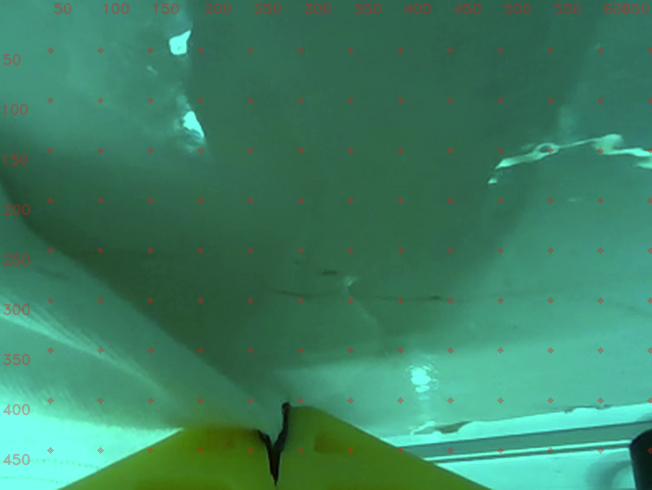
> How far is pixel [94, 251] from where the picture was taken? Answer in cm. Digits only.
8.3
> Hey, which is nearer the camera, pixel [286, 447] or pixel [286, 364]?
pixel [286, 447]
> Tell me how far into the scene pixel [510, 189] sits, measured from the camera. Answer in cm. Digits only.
6.5
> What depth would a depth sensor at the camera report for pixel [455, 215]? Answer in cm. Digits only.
7.0
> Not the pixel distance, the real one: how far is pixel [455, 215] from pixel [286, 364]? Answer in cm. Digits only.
4.5
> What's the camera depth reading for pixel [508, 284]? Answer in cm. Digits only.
7.9
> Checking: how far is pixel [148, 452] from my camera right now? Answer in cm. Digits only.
7.7
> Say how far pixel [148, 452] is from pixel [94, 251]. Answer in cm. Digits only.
2.6
